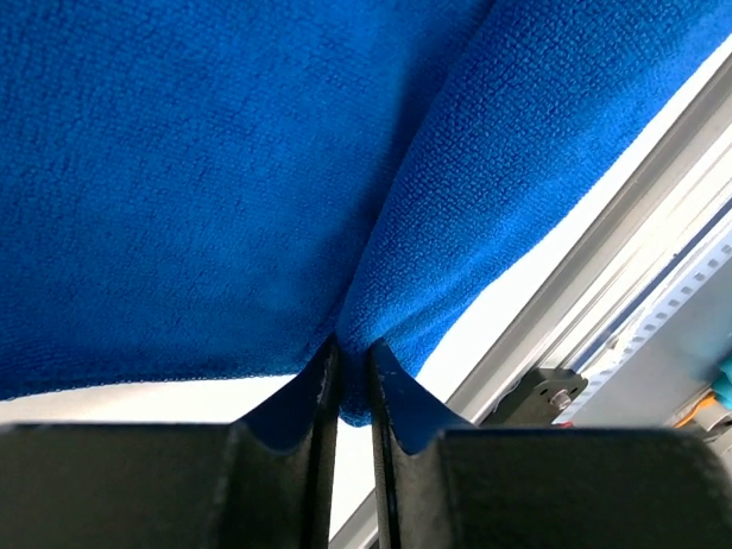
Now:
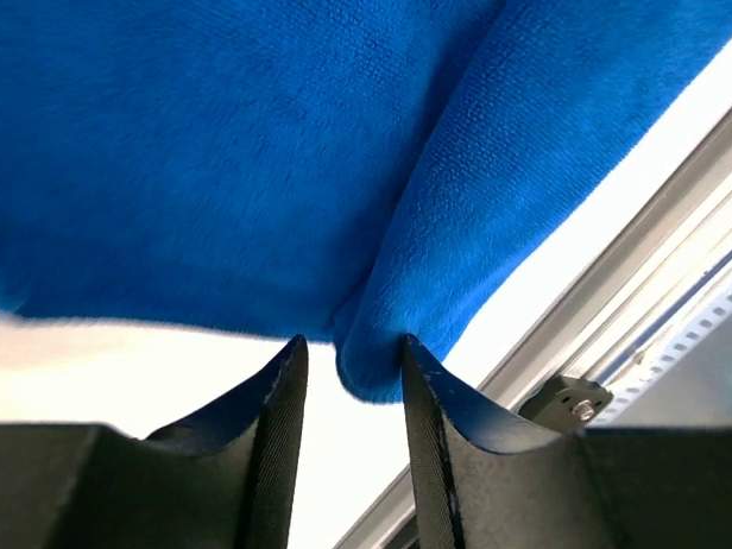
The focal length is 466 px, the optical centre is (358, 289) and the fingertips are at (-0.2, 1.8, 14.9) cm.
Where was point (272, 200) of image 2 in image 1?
[222, 229]
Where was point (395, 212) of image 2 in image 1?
[371, 230]
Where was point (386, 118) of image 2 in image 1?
[350, 128]
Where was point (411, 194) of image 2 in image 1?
[388, 212]
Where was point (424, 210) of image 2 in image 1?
[403, 232]
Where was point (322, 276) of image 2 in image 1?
[286, 305]
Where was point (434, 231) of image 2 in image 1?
[413, 256]
